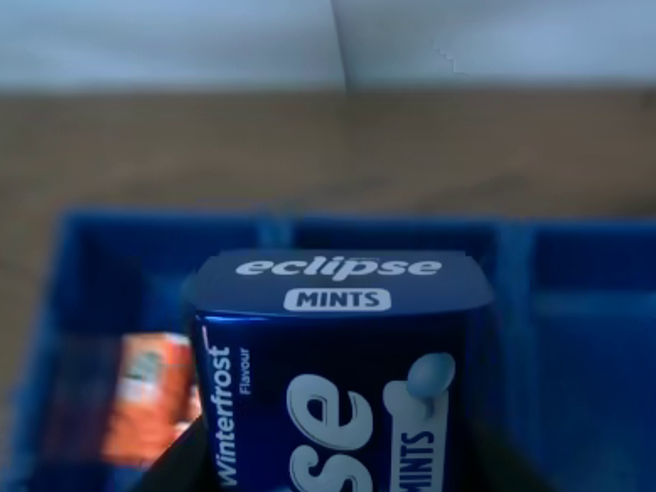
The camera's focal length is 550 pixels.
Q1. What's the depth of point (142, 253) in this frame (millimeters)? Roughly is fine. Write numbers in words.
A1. Two hundred sixty-five millimetres

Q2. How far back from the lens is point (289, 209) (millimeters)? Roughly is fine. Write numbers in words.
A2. Three hundred twenty-seven millimetres

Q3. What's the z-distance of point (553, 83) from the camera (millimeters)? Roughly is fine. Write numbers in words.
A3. Three hundred seven millimetres

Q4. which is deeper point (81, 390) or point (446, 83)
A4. Point (446, 83)

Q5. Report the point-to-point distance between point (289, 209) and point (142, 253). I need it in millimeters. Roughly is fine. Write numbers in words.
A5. Ninety-three millimetres

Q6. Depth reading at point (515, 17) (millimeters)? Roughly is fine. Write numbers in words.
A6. Two hundred sixty-one millimetres

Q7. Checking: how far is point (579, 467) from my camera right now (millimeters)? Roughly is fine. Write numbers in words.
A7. Two hundred fifty-five millimetres

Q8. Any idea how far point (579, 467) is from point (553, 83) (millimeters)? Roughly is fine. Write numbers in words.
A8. Two hundred five millimetres

